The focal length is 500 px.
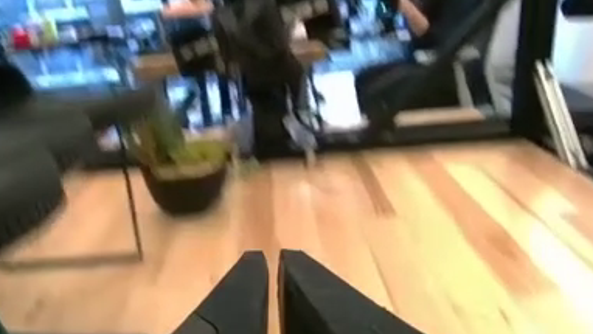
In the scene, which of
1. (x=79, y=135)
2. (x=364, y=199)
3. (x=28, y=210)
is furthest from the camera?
(x=364, y=199)

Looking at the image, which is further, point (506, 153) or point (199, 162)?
point (506, 153)

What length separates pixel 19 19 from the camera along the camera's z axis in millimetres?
4173

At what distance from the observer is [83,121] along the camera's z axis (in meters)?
0.285

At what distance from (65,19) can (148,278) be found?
14.585 ft

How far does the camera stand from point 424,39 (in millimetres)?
2294

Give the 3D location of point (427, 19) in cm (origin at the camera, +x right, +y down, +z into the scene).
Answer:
(54.1, -61.9, 222.5)

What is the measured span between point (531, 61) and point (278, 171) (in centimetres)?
37.8

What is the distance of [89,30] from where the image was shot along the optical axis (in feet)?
13.919

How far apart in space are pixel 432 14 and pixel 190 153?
1.867m

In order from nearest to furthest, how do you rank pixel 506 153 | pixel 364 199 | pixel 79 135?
pixel 79 135 → pixel 364 199 → pixel 506 153

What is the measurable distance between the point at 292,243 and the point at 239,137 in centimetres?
31.3

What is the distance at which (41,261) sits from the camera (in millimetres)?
491

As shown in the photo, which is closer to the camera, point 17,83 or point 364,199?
point 17,83

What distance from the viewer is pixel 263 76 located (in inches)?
25.55

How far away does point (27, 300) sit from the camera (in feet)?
1.388

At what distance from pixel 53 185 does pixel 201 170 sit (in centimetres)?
35.9

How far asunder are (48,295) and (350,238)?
0.296 meters

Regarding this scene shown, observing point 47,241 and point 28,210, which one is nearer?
point 28,210

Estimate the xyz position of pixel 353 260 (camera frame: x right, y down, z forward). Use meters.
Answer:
(0.051, 0.087, 0.477)

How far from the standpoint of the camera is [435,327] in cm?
38.0

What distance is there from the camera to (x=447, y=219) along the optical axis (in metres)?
0.548

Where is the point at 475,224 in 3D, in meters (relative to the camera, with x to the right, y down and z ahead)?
(0.179, 0.059, 0.534)
